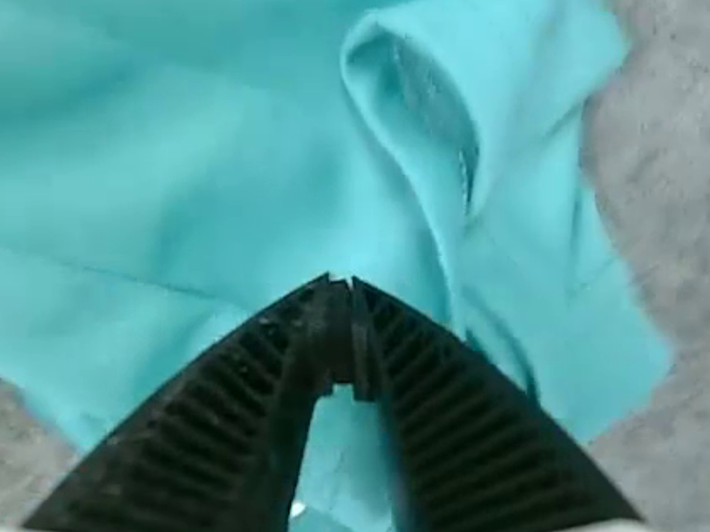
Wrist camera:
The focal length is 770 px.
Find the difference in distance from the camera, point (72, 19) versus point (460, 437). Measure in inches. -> 2.4
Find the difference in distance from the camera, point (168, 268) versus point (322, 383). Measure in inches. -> 2.0
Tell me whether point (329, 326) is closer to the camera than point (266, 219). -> yes
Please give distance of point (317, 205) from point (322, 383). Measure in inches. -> 2.4
